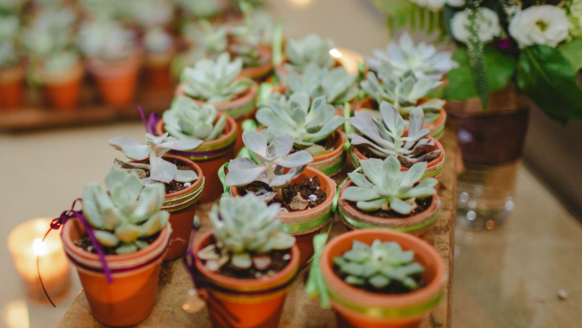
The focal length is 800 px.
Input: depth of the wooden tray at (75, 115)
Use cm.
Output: The depth is 95.6 cm.
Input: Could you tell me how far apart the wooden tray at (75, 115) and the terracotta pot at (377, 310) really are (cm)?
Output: 58.1 cm or so.
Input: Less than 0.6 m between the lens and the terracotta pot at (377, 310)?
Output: Yes
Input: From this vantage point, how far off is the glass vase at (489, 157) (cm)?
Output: Its depth is about 66.2 cm.
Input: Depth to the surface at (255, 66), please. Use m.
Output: Close to 0.681 m.
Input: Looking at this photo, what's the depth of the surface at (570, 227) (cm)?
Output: Approximately 71.7 cm.
